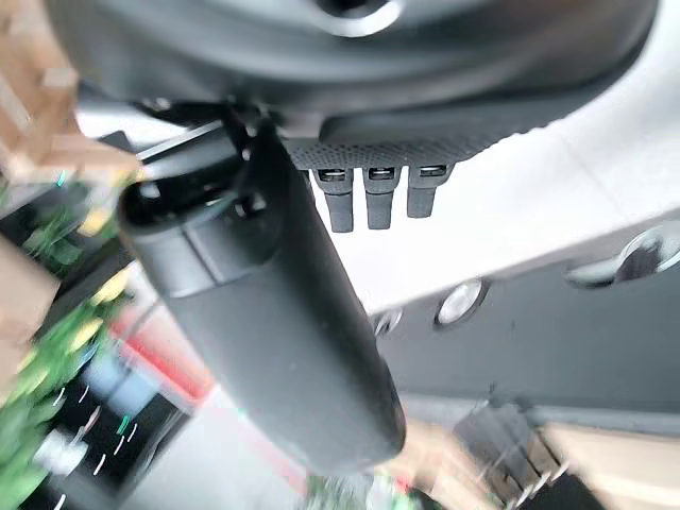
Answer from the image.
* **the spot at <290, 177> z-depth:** 2.6 inches
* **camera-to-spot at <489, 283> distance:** 37.5 inches
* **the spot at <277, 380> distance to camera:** 3.0 inches
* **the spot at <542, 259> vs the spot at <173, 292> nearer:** the spot at <173, 292>
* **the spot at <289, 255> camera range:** 2.6 inches
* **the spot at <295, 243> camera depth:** 2.6 inches
